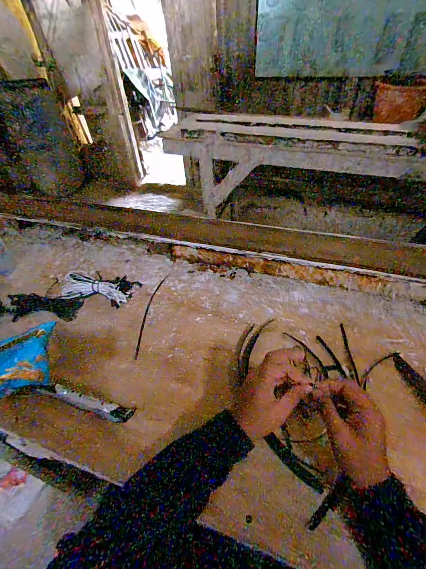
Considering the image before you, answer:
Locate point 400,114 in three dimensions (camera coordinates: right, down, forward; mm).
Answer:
(971, -877, 1433)

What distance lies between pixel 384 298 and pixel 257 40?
2.16 m

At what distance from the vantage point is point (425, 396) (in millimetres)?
413

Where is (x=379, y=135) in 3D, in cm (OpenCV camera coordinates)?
(73.4, -65.4, 121.7)

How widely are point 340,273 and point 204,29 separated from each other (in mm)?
2081

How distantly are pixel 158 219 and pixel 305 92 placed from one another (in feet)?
6.12

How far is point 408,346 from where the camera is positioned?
0.48 meters

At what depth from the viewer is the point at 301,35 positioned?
6.032 ft

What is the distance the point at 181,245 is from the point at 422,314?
0.52 metres

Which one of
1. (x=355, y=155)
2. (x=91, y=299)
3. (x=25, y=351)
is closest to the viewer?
(x=25, y=351)

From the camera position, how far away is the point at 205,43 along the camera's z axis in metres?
1.84

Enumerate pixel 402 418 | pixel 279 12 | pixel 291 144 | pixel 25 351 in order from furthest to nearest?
pixel 279 12 → pixel 291 144 → pixel 25 351 → pixel 402 418

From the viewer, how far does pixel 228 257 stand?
0.64m

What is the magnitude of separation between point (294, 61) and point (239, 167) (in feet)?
3.54

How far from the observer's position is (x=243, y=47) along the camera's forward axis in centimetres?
190.7

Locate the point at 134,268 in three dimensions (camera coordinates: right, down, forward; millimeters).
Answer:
(-194, -40, 679)

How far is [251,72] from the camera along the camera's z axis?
1998 millimetres

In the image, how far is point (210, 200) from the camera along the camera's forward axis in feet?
5.41

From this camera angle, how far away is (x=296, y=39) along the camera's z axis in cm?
185.4

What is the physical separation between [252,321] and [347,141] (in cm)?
119.9

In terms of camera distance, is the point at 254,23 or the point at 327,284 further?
the point at 254,23

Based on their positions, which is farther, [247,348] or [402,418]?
[247,348]

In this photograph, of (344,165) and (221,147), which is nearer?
(344,165)
